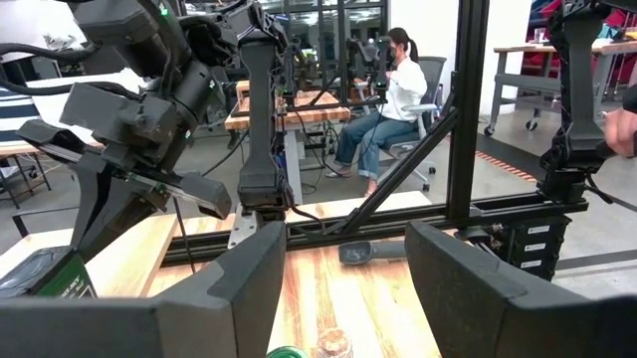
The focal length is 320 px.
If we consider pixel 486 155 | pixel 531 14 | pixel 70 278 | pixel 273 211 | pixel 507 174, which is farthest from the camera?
pixel 531 14

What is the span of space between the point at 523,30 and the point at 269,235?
4485 millimetres

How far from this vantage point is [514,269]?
0.071 meters

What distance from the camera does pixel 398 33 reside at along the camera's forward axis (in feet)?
7.462

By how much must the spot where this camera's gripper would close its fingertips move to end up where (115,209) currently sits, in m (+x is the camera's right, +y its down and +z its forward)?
(-0.179, 0.004, 0.154)

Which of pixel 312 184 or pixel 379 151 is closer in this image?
pixel 379 151

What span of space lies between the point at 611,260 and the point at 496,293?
7.043 feet

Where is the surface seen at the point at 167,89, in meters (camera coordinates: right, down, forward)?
(-0.139, -0.083, 0.291)

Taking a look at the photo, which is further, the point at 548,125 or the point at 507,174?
the point at 548,125

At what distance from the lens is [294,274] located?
0.554 m

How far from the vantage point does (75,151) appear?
0.943ft

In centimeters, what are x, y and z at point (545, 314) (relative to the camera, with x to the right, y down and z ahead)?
(3.6, 2.1, 5.1)

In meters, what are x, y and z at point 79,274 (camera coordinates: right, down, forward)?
(-0.190, 0.073, 0.251)

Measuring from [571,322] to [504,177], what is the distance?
287.2 centimetres

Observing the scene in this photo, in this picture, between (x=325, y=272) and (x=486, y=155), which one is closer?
(x=325, y=272)

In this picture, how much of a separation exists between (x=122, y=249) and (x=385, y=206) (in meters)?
0.519

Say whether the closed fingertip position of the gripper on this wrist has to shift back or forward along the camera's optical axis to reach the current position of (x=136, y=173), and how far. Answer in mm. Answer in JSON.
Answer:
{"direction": "forward", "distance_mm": 168}

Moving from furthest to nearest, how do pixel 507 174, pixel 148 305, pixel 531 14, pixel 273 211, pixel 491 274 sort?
1. pixel 531 14
2. pixel 507 174
3. pixel 273 211
4. pixel 491 274
5. pixel 148 305

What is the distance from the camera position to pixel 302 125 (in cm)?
210.5

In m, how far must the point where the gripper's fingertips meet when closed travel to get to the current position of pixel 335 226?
0.519

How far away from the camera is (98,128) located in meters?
0.228

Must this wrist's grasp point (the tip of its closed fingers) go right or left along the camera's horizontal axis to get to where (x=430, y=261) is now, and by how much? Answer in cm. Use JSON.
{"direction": "right", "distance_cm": 2.0}

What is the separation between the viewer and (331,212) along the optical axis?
0.745 meters

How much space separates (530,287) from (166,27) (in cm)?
29.9

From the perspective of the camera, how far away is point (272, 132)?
0.561m

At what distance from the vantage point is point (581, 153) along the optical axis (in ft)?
1.989

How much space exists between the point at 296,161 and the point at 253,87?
178.2cm
